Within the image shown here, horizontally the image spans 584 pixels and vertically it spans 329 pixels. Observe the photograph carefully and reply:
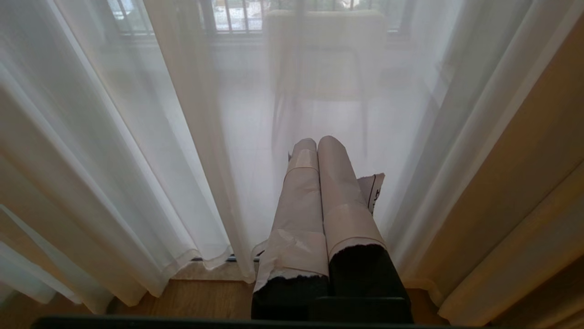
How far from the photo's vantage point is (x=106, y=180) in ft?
2.48

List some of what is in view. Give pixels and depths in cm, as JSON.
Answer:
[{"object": "chair", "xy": [320, 60], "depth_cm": 62.0}]

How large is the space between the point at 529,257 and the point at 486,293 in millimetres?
219

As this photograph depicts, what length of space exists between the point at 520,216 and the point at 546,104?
327 mm

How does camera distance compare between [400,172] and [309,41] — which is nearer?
[309,41]

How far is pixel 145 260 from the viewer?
98.2 cm

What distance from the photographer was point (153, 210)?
92.0cm

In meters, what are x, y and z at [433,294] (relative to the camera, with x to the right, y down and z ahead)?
(0.565, 0.499, 1.158)

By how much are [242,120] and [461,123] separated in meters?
0.49

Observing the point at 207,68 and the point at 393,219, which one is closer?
the point at 207,68

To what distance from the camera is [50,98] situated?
0.59 meters

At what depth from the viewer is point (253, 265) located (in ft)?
3.57

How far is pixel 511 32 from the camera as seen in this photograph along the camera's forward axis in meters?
0.49

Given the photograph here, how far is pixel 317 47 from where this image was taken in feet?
1.96

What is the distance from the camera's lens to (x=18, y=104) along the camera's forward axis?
1.788 ft

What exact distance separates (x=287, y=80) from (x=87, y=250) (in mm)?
725

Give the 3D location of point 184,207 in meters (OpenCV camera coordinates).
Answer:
(-0.331, 0.124, 0.919)

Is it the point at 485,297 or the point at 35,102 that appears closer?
the point at 35,102
